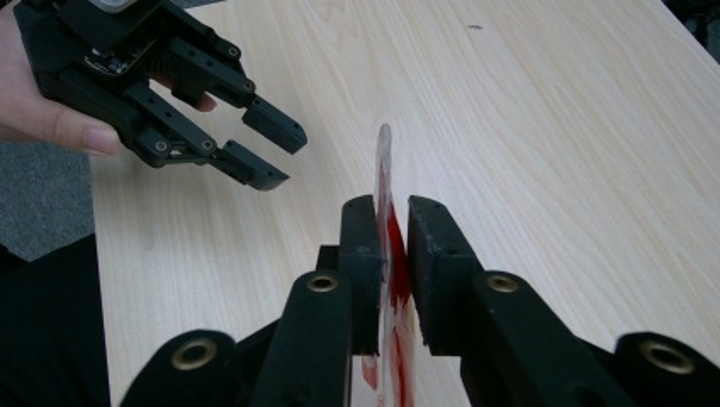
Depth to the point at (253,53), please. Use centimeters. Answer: 35.1 cm
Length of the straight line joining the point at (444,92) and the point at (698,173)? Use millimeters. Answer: 230 mm
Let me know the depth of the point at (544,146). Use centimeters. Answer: 32.3 cm
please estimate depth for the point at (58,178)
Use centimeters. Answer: 94.2 cm
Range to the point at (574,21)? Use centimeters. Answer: 38.1 cm
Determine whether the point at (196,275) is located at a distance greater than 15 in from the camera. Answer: no
